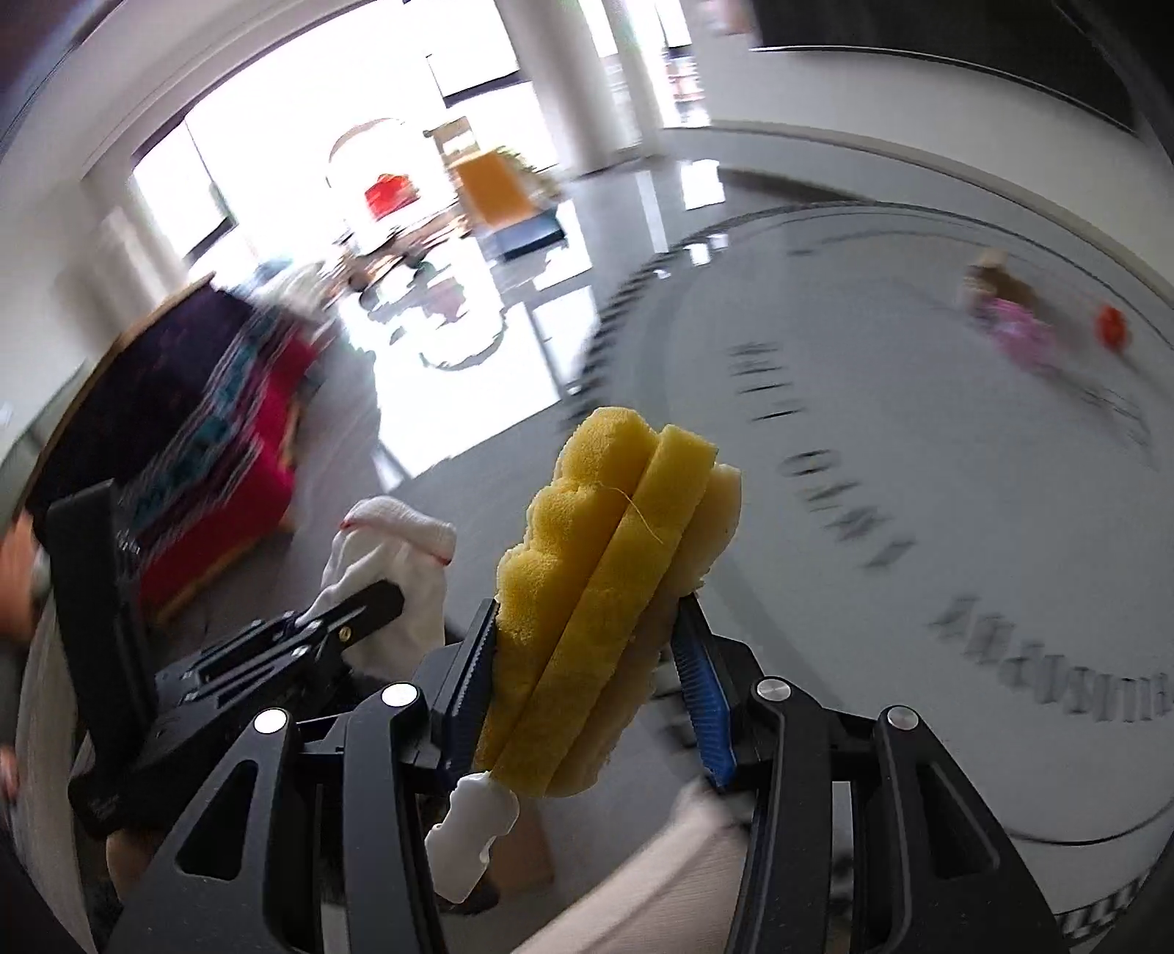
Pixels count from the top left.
From where this photo was taken, how far away is the yellow sponge seen at (x=629, y=571) in centimetres? Round it. Return JSON.
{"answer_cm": 10}
